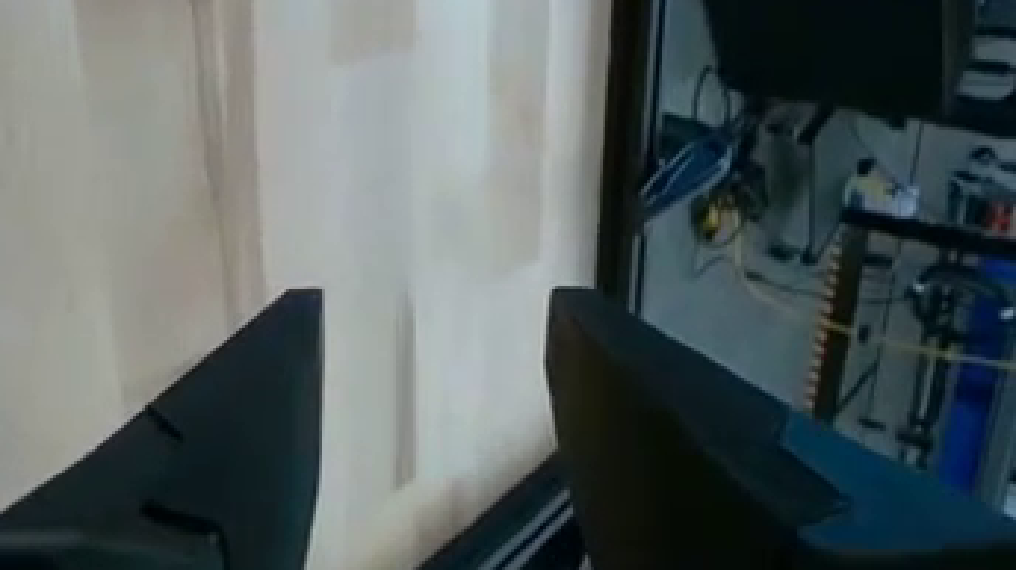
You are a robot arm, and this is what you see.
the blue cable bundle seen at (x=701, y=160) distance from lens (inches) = 18.7
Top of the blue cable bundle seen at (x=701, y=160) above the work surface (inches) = 1.2
